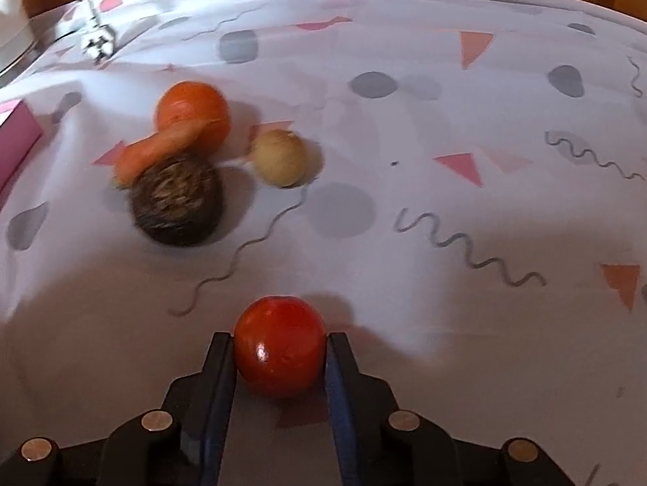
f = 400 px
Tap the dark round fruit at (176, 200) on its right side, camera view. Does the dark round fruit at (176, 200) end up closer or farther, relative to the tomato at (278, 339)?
farther
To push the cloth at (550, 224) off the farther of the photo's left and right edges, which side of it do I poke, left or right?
right
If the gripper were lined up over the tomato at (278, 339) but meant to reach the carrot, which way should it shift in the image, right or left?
left
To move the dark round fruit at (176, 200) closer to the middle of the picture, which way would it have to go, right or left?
right
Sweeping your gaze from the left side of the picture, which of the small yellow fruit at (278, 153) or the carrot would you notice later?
the small yellow fruit
